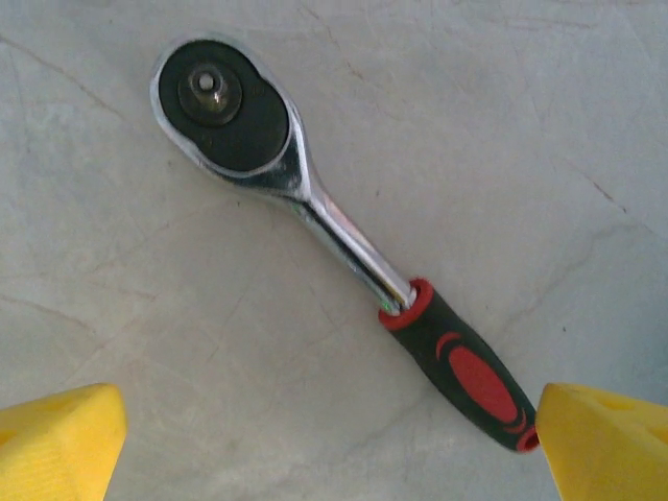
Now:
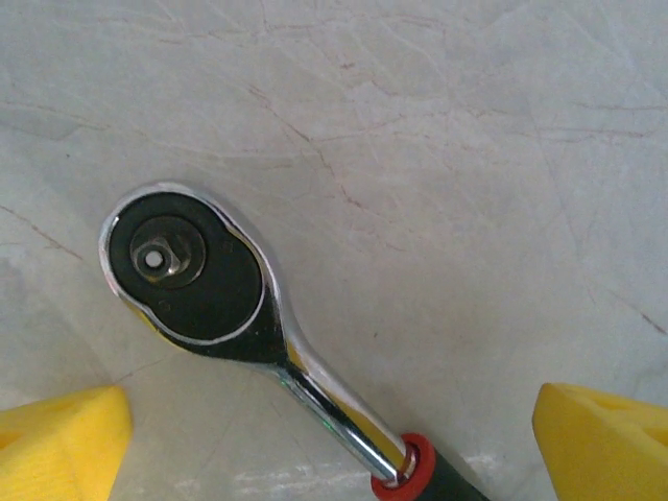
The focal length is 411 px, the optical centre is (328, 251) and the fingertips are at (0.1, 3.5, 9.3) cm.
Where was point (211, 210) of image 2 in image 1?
[246, 58]
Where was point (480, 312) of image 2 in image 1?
[464, 175]
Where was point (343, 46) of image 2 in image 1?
out of view
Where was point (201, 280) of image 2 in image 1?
[237, 119]
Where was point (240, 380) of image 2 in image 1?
[263, 231]
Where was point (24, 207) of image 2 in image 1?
[73, 67]
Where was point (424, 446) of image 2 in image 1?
[421, 284]
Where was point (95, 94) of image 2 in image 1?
out of view
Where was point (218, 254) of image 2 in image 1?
[251, 97]
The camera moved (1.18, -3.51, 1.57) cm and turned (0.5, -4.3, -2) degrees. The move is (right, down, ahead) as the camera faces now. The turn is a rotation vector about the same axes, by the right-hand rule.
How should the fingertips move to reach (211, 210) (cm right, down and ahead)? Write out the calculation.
Same point in image 1: (246, 58)
Lens distortion: small
Without the rotation = (246, 58) rotated by (-0.5, 4.3, 2) degrees = (284, 62)
Shift in y = 62 - 210 = -148 px
Pixels from centre = 62 - 251 = -189 px
Depth = (focal length * move down - pixels from centre * move ahead) / shift = (411 * (-3.51) - (-189) * 1.57) / (-148) = (-1442.61 - (-296.73)) / (-148) = -1145.88 / (-148) = 7.7 cm
Right of the camera = (x - centre x) * depth / focal length = (211 - 328) * 7.7 / 411 = -2.2 cm
Down from the camera = (y - centre y) * depth / focal length = (210 - 251) * 7.7 / 411 = -0.8 cm
Offset = (right, down, depth) - fingertips = (-2.2, -0.8, 7.7) - (0.1, 3.5, 9.3) = (-2.3, -4.3, -1.6) cm
Between the fingers? no
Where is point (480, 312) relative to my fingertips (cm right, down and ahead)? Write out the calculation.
Same point in image 1: (464, 175)
Lens distortion: small
Without the rotation = (464, 175) rotated by (-0.5, 4.3, 2) degrees = (502, 182)
Shift in y = 182 - 312 = -130 px
Pixels from centre = 182 - 251 = -69 px
Depth = (focal length * move down - pixels from centre * move ahead) / shift = (411 * (-3.51) - (-69) * 1.57) / (-130) = (-1442.61 - (-108.33)) / (-130) = -1334.28 / (-130) = 10.3 cm
Right of the camera = (x - centre x) * depth / focal length = (480 - 328) * 10.3 / 411 = 3.8 cm
Down from the camera = (y - centre y) * depth / focal length = (312 - 251) * 10.3 / 411 = 1.5 cm
Offset = (right, down, depth) - fingertips = (3.8, 1.5, 10.3) - (0.1, 3.5, 9.3) = (3.7, -2.0, 1.0) cm
Between the fingers? no
